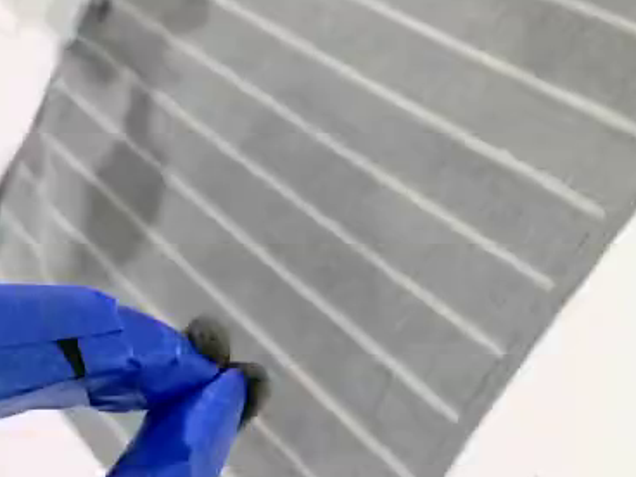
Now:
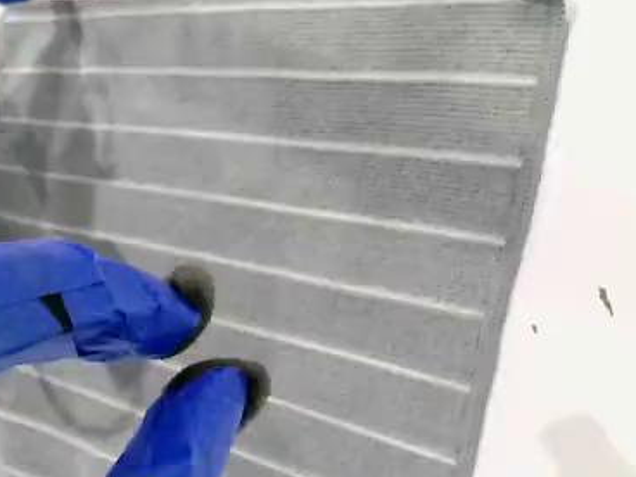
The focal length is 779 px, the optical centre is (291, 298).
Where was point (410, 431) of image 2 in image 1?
[467, 310]
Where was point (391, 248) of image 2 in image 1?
[528, 121]
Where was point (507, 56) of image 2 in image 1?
out of view
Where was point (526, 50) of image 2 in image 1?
out of view
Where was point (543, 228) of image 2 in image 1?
out of view
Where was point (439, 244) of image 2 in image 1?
[582, 132]
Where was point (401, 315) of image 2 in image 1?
[509, 193]
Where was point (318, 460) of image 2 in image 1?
[360, 309]
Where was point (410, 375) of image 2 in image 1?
[491, 255]
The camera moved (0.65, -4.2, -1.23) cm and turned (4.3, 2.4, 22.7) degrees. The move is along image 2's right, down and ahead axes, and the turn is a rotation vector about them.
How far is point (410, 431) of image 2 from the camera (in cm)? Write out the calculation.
In image 1: (467, 310)
Lens distortion: small
Corrected for the turn = (467, 310) rotated by (-4.3, -2.4, -22.7) degrees = (436, 305)
Disparity in y = 305 - 431 = -126 px
Pixels from centre = 305 - 298 = 7 px
Depth = (focal length * move down - pixels from centre * move ahead) / disparity = (779 * (-4.2) - 7 * (-1.23)) / (-126) = (-3271.8 - (-8.61)) / (-126) = -3263.19 / (-126) = 25.9 cm
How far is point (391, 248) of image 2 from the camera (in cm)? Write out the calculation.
In image 1: (528, 121)
Lens distortion: small
Corrected for the turn = (528, 121) rotated by (-4.3, -2.4, -22.7) degrees = (417, 113)
Disparity in y = 113 - 248 = -135 px
Pixels from centre = 113 - 298 = -185 px
Depth = (focal length * move down - pixels from centre * move ahead) / disparity = (779 * (-4.2) - (-185) * (-1.23)) / (-135) = (-3271.8 - 227.55) / (-135) = -3499.35 / (-135) = 25.9 cm
